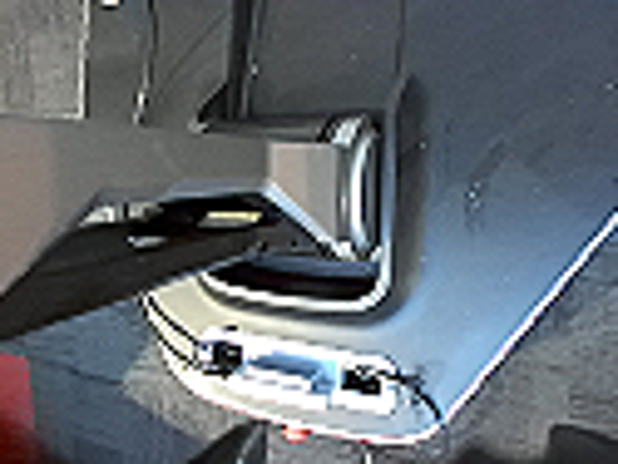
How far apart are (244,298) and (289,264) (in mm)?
63

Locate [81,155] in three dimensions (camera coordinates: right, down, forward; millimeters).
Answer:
(-80, -27, 157)

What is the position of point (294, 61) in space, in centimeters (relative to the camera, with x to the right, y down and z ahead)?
(-1.6, -18.8, 47.9)

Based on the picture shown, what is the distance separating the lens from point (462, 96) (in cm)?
37.9

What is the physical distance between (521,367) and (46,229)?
700 mm

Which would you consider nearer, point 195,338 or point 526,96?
point 526,96

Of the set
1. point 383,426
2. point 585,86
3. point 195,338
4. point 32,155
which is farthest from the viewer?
point 195,338

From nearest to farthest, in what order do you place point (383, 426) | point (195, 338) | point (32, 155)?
point (32, 155)
point (383, 426)
point (195, 338)

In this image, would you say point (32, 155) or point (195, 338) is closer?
point (32, 155)

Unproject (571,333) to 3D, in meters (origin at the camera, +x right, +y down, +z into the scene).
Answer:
(0.392, 0.152, 0.620)

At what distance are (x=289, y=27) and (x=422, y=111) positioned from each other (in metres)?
0.196

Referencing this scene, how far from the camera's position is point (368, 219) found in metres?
0.358

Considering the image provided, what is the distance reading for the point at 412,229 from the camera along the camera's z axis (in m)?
0.398

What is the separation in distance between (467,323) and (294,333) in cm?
17.4

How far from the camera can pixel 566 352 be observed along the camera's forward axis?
62.8cm

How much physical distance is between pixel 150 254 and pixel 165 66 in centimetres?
39.0

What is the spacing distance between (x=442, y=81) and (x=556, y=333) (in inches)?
17.97

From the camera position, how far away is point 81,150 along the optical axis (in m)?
0.157

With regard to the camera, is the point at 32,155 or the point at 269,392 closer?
the point at 32,155

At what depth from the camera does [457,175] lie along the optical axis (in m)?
0.382

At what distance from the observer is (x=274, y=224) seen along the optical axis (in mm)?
291

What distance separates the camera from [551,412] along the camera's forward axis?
0.653m

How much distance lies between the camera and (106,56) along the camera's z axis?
55.9 cm
